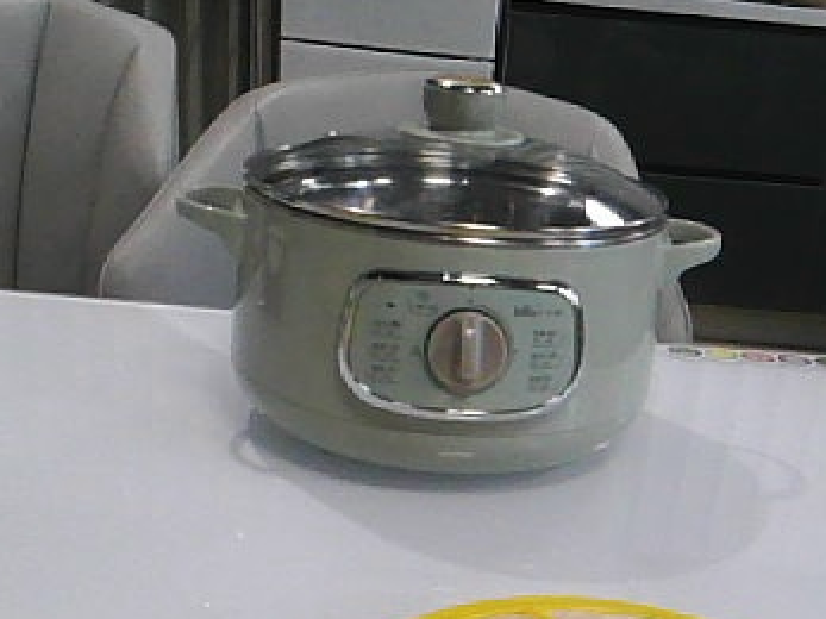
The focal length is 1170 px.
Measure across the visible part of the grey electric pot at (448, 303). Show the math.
Real size ≈ 18.1 cm
Edge pixels: (446, 140), (457, 473)
Size in pixels = √((457 - 446)² + (473 - 140)²) = 333 px
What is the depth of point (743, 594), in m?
0.551
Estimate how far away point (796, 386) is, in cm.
84.2
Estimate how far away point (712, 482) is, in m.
0.669
